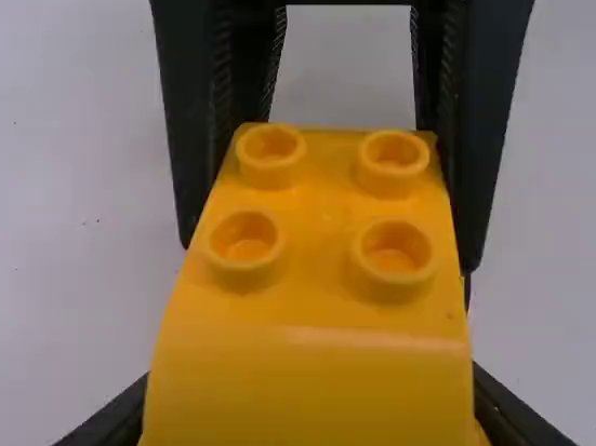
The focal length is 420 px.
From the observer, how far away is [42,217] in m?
0.135

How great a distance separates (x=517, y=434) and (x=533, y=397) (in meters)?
0.048

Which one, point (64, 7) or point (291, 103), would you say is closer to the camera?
point (291, 103)

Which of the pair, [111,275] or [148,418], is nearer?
[148,418]

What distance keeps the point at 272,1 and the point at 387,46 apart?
102mm

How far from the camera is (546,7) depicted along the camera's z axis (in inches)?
8.32

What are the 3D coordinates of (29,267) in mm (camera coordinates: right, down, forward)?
(-78, 13, 124)

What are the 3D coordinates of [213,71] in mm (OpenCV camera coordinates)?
(-13, -23, 64)

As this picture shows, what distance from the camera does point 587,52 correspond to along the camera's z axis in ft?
0.610

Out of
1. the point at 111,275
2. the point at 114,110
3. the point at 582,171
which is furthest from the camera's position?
the point at 114,110

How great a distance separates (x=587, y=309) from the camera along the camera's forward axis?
11.2 cm

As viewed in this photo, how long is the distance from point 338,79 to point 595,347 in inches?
5.14

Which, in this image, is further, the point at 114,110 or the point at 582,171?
the point at 114,110

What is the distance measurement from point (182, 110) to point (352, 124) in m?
0.102

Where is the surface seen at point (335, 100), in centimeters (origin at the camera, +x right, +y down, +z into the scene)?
(1.5, -4.8, 16.7)

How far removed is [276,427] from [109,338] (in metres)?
0.078

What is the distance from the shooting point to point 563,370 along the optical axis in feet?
0.335

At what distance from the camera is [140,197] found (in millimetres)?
139

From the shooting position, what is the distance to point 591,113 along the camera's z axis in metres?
0.161

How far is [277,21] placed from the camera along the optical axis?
108 mm

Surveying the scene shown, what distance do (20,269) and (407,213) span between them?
0.378 ft

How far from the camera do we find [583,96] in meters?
0.167

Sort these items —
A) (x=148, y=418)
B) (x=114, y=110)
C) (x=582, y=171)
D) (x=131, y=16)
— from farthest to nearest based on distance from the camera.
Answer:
(x=131, y=16)
(x=114, y=110)
(x=582, y=171)
(x=148, y=418)
